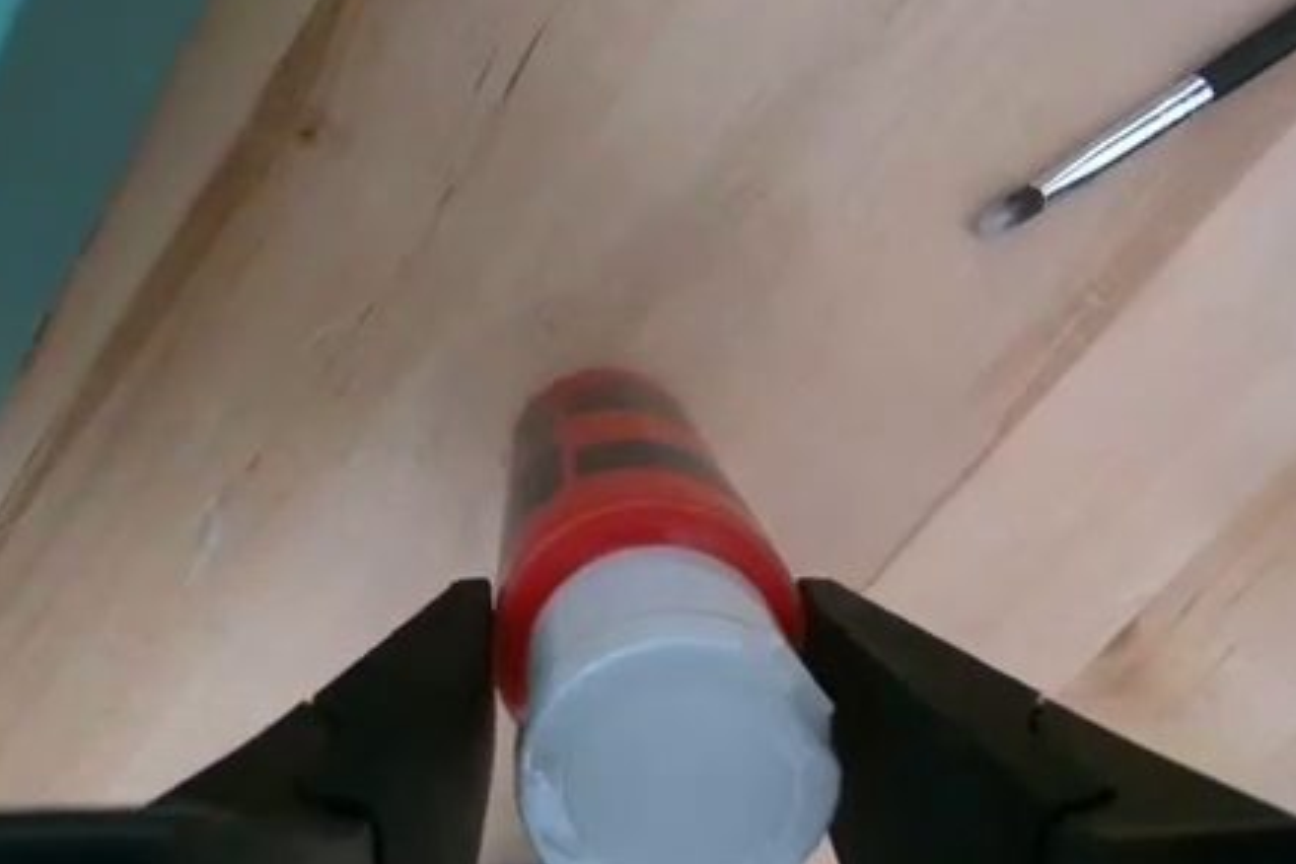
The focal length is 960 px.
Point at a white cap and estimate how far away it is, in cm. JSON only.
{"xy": [682, 776], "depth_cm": 7.9}
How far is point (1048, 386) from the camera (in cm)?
17.1
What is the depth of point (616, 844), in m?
0.080
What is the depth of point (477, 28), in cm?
15.2
